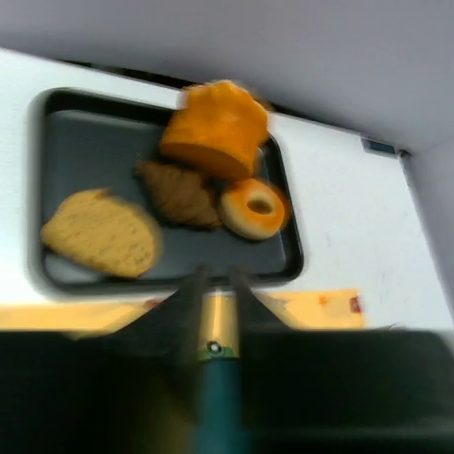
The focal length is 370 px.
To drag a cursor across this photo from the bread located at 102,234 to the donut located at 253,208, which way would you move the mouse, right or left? Right
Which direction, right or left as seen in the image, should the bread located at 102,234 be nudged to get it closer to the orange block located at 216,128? Right
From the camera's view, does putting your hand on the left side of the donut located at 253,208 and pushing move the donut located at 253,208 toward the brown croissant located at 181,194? No
